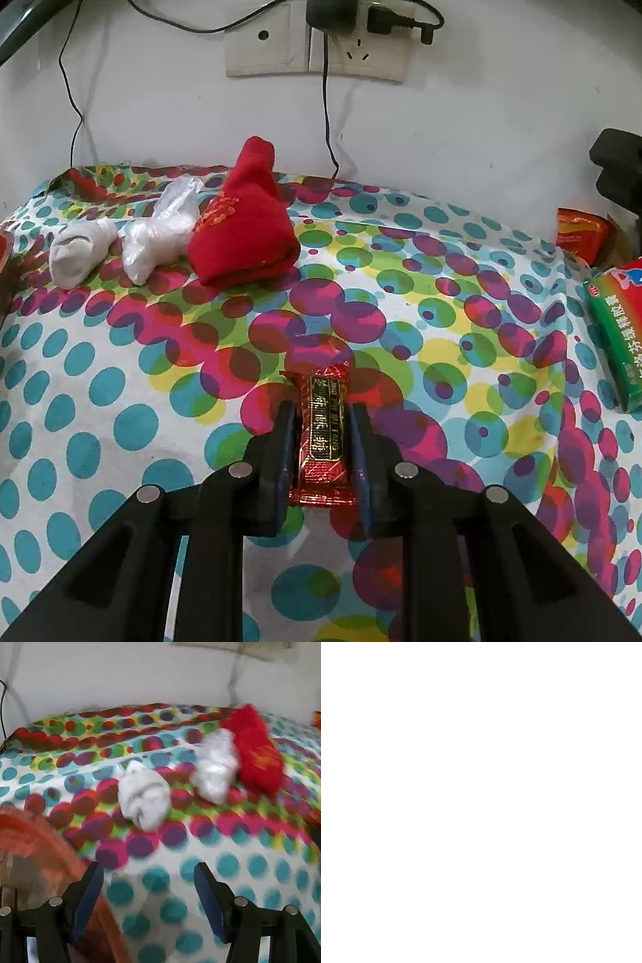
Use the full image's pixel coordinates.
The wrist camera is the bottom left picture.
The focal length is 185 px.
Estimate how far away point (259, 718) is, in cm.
16.1
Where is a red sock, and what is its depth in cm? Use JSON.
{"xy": [256, 751], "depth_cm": 16.6}
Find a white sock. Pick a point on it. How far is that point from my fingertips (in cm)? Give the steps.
Where the fingertips would meet: at (147, 863), depth ≈ 13.1 cm
White sock: at (143, 797), depth ≈ 15.7 cm
Forward = object depth − fingertip depth = 15.7 − 13.1 = 2.6 cm
Right of the fingertips ≈ -0.4 cm
Down from the fingertips ≈ -5.0 cm
Straight-line distance = √(forward² + right² + down²) = √(2.6² + (-0.4)² + (-5.0)²) = 5.6 cm
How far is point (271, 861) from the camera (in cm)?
15.6
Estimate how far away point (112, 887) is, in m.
0.15
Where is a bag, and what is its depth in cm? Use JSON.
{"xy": [215, 770], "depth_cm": 16.7}
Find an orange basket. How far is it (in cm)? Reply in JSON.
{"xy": [10, 830], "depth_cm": 17.8}
